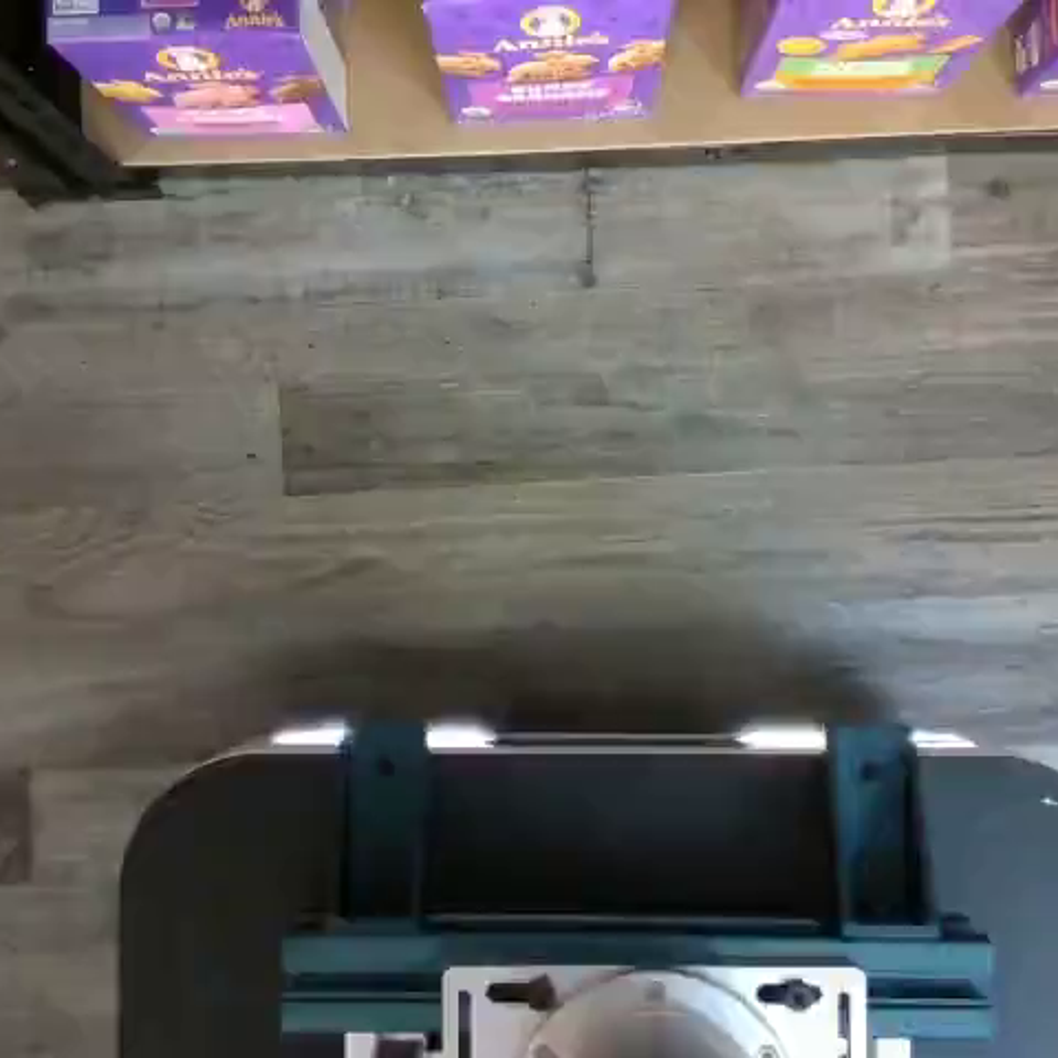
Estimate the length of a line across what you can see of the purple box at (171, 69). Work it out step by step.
True size ≈ 16.7 cm
Edge pixels: (78, 69), (342, 69)
Size in the image = 342 - 78 = 264 px
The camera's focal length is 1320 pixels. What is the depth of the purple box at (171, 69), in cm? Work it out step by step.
Distance from the camera = focal length * true size / size in the image = 1320 * 16.7 / 264 = 83.5 cm
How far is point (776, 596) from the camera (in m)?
0.986
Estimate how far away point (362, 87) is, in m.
0.927
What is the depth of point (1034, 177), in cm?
98.8
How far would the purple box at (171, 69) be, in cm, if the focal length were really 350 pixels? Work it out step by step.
Distance from the camera = focal length * true size / size in the image = 350 * 16.7 / 264 = 22.1 cm
